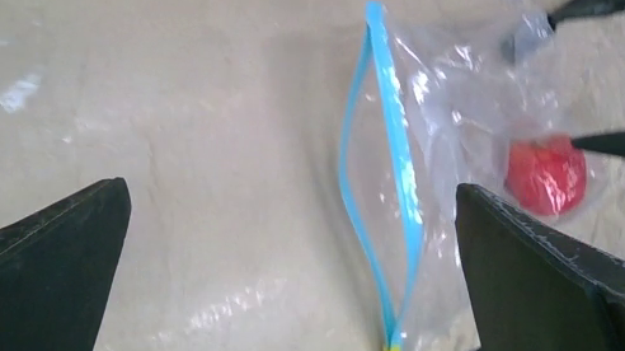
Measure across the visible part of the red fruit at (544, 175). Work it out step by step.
Actual size ~ 6.3 cm
Edges: (507, 175), (586, 175)
Size in the image = 586 - 507 = 79 px
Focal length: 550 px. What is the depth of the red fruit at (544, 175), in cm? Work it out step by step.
Depth = focal length * actual size / size in the image = 550 * 6.3 / 79 = 43.9 cm
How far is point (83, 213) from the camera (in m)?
0.12
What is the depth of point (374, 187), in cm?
40.6
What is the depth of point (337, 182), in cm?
39.0
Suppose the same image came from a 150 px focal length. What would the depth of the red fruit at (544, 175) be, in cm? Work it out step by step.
Depth = focal length * actual size / size in the image = 150 * 6.3 / 79 = 12.0 cm
